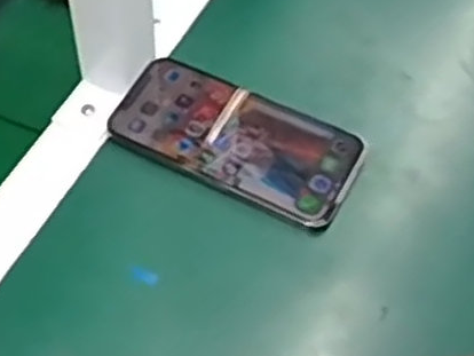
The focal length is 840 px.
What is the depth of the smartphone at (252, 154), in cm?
55.1
